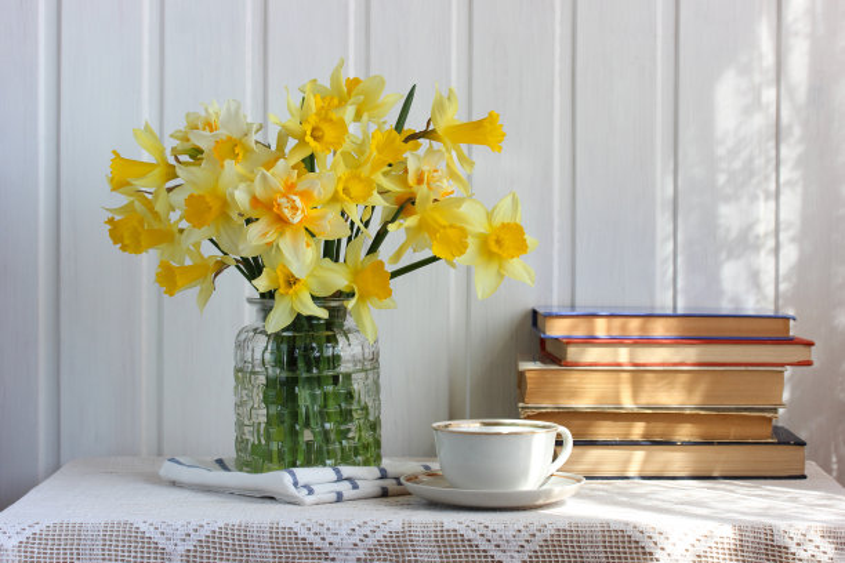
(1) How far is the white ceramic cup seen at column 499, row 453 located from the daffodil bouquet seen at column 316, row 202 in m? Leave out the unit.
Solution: 0.239
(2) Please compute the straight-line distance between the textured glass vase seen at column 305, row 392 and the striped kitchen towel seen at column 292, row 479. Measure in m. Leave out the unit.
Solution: 0.081
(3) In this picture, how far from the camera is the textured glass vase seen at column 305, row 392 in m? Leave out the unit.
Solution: 1.102
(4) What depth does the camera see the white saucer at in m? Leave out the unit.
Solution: 1.021
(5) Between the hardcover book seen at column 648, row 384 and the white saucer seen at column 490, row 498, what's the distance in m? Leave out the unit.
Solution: 0.215
